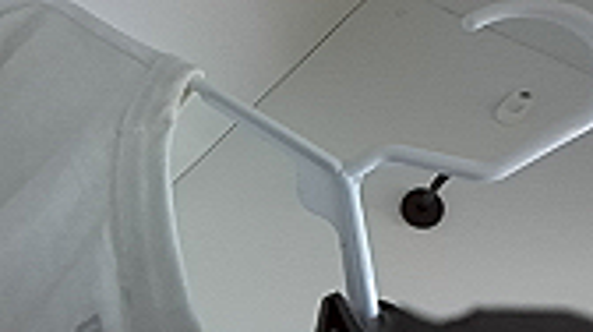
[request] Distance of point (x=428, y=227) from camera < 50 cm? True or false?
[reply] true
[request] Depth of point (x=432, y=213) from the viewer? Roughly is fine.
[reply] 32 cm
